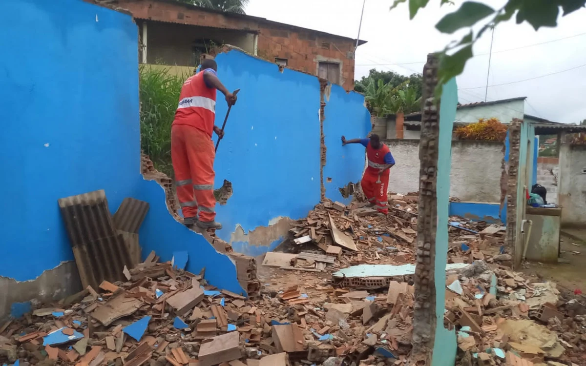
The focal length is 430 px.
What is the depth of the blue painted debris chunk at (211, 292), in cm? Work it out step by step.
Endpoints: (200, 286), (221, 293)
True size ≈ 23.1 cm
Apparent size = sqrt((221 - 200)^2 + (293 - 286)^2) = 22 px
Depth = focal length * true size / apparent size = 430 * 23.1 / 22 = 451.5 cm
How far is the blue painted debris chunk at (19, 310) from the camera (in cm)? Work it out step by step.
Endpoints: (10, 311), (32, 308)
True size ≈ 19.3 cm
Apparent size = sqrt((32 - 10)^2 + (311 - 308)^2) = 22 px
Depth = focal length * true size / apparent size = 430 * 19.3 / 22 = 377.2 cm
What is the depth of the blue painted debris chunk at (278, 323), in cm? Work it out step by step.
Endpoints: (270, 323), (289, 322)
True size ≈ 19.3 cm
Apparent size = sqrt((289 - 270)^2 + (323 - 322)^2) = 19 px
Depth = focal length * true size / apparent size = 430 * 19.3 / 19 = 436.8 cm
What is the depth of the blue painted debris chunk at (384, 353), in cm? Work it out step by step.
Endpoints: (375, 348), (395, 358)
True size ≈ 19.2 cm
Apparent size = sqrt((395 - 375)^2 + (358 - 348)^2) = 22 px
Depth = focal length * true size / apparent size = 430 * 19.2 / 22 = 375.3 cm
